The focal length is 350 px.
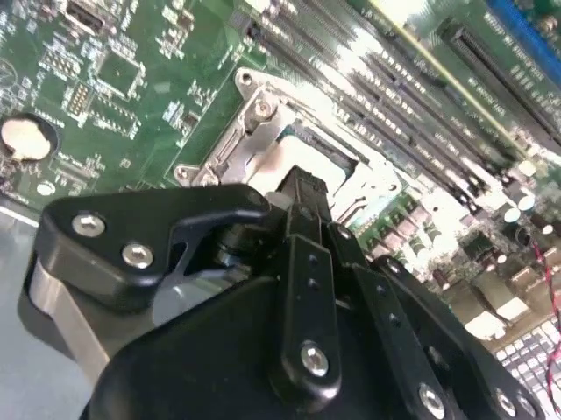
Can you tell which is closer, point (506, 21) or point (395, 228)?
point (506, 21)

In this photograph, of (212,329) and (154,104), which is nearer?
(212,329)

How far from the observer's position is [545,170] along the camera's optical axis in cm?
18.9

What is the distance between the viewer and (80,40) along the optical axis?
14.2cm

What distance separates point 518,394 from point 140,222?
101 millimetres

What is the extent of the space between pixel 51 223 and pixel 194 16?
10.8cm

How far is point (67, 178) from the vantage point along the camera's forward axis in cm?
17.4

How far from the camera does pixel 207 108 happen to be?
0.525 feet

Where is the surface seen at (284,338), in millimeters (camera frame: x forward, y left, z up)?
(66, -1, -25)

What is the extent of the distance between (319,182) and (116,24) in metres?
0.107

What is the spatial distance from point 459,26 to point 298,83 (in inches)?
2.75

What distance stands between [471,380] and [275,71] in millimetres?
133

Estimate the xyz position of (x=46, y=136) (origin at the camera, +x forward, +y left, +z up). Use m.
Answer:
(0.157, 0.106, 0.032)

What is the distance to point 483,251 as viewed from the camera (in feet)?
0.685

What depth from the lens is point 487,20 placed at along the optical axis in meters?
0.147

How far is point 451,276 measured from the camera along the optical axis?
0.732ft

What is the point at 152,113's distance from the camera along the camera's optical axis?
0.160m

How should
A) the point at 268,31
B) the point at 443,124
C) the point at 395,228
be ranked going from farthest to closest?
the point at 395,228, the point at 443,124, the point at 268,31

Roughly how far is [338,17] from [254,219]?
9.3 cm

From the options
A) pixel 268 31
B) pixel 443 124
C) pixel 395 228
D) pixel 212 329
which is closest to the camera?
pixel 212 329

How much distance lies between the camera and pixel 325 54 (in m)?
0.148

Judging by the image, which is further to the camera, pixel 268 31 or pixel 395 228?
pixel 395 228

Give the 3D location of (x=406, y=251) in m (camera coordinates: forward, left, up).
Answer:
(0.213, -0.078, -0.027)
